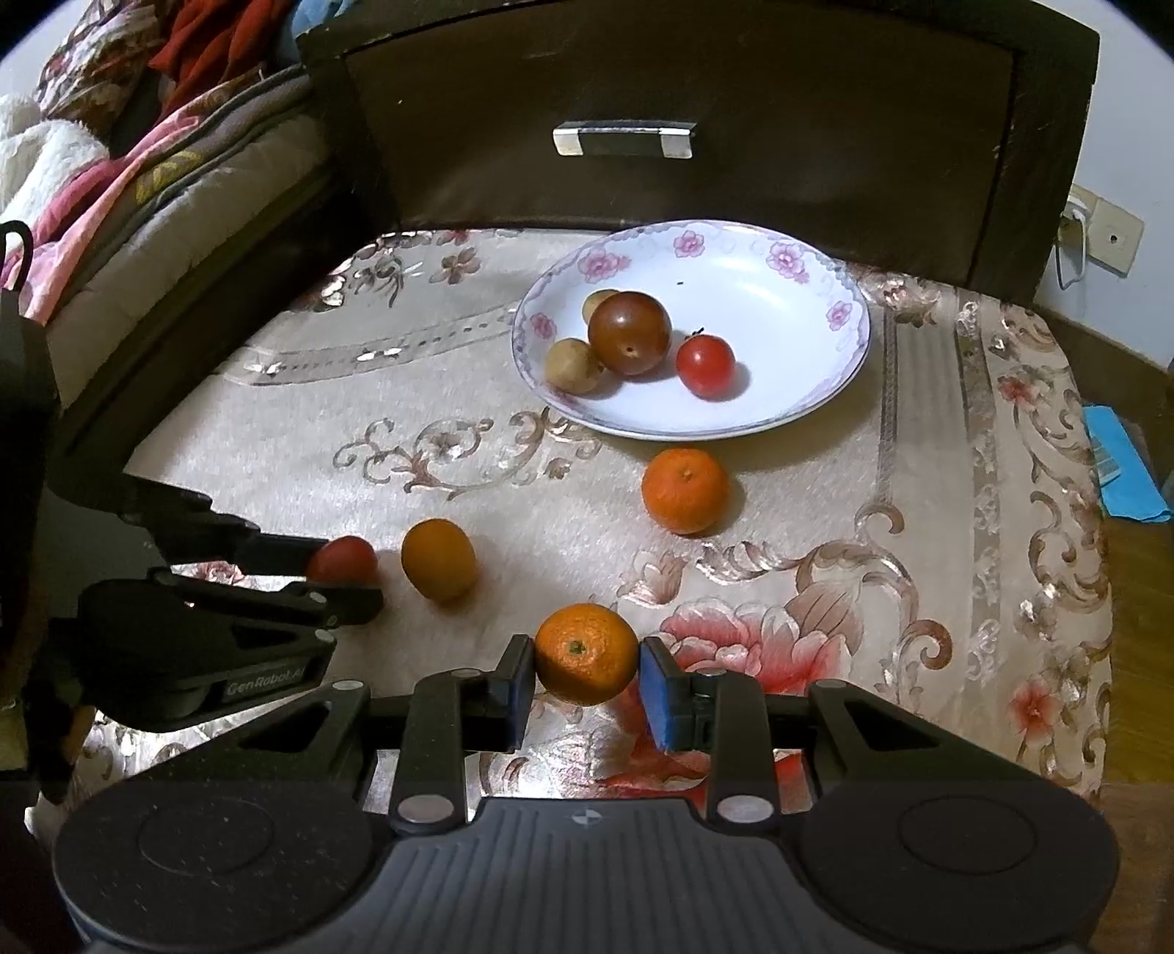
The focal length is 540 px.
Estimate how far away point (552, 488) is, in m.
0.250
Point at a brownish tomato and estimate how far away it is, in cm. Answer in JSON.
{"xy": [629, 332], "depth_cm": 24.4}
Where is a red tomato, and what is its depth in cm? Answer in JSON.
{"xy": [706, 362], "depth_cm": 23.7}
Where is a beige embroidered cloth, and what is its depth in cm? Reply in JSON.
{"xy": [910, 544], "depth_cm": 19.8}
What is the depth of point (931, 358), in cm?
25.0
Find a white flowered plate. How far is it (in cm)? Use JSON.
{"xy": [789, 310], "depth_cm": 27.3}
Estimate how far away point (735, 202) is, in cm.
29.5
